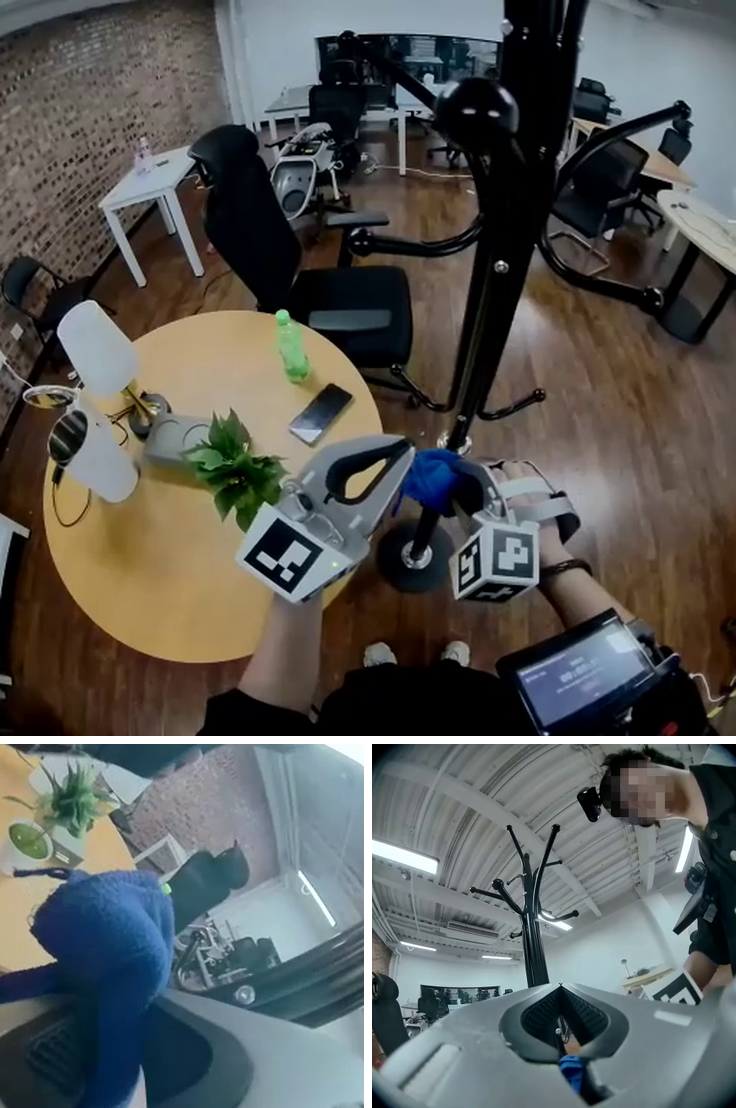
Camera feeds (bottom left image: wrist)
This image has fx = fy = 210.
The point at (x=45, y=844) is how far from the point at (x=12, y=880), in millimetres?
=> It comes to 106 millimetres.
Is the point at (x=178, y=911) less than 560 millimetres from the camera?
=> No
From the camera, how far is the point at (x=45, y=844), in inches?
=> Its depth is about 13.8 inches.
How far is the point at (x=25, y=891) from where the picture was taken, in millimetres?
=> Roughly 344 millimetres from the viewpoint.
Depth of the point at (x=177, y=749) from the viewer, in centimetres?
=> I'd say 9.3 centimetres.
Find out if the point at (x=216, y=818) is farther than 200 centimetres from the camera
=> Yes
